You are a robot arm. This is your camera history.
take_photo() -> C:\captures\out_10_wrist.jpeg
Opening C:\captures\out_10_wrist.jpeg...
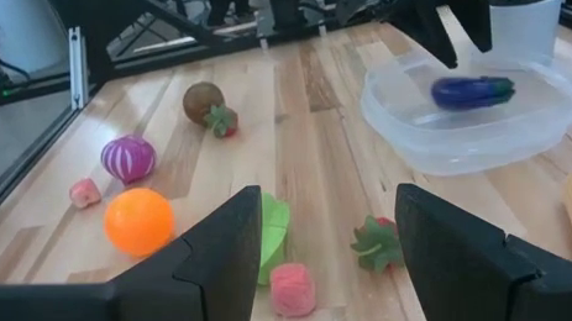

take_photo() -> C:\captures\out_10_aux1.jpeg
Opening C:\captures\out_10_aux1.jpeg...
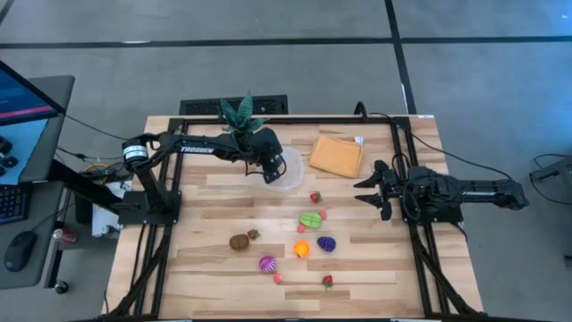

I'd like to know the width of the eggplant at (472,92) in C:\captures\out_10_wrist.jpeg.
Approximately 1.2 inches
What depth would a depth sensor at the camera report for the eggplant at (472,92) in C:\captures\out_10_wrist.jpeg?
Approximately 15.4 inches
